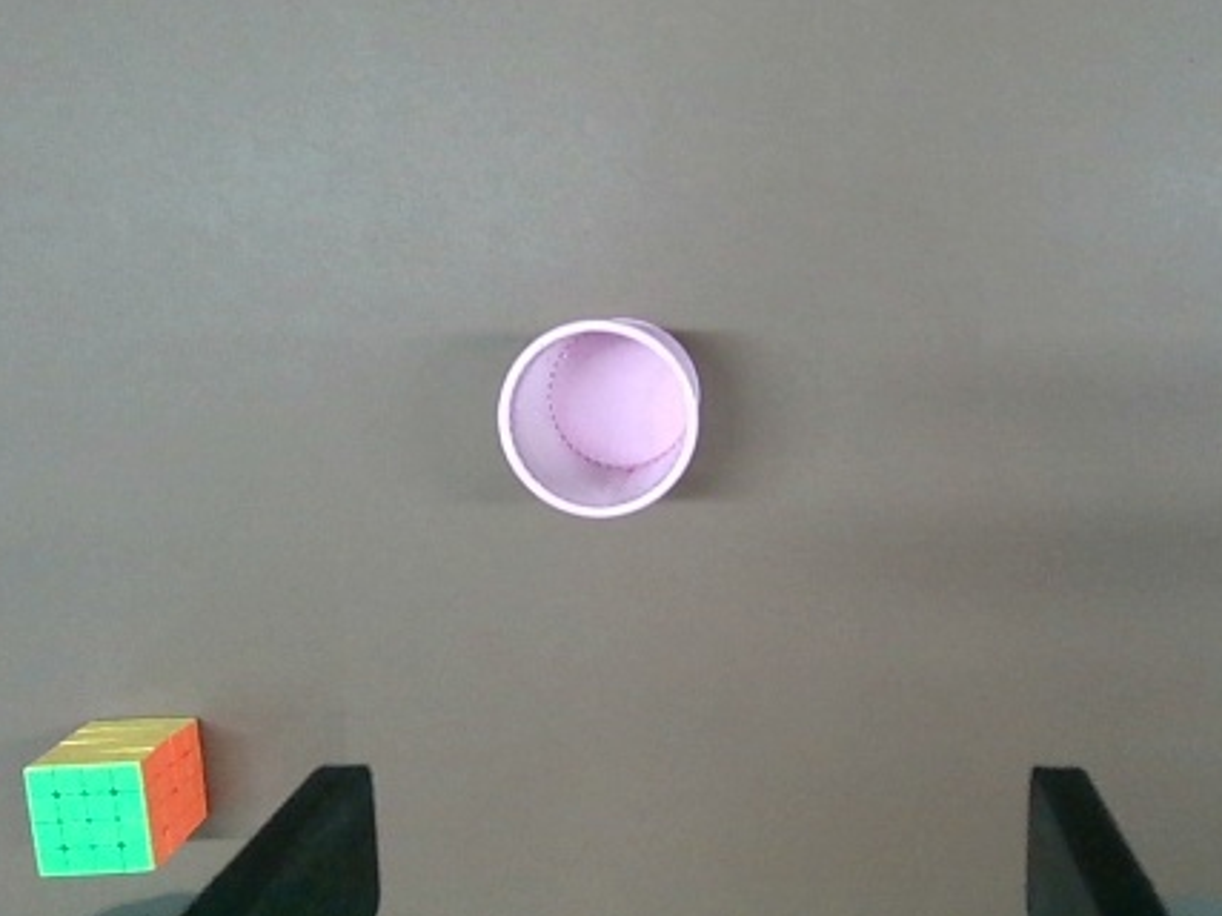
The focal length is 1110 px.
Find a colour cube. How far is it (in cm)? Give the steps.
Pixel: (118, 791)
Endpoints: (108, 723), (123, 871)
Apparent size = √((123 − 108)² + (871 − 723)²) = 149 px
Actual size ≈ 7.9 cm
Distance = focal length × actual size / apparent size = 1110 × 7.9 / 149 = 58.9 cm
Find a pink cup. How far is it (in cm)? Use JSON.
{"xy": [602, 399], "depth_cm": 59.0}
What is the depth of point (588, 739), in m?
0.62
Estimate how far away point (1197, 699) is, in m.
0.63
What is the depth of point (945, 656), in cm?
62.3
